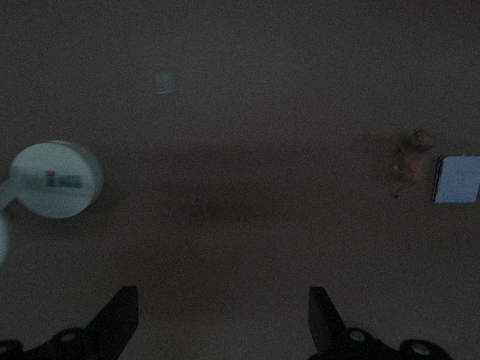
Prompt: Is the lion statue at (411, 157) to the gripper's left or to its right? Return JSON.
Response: {"answer": "right"}

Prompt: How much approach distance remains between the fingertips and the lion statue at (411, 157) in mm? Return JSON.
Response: {"answer_mm": 295}

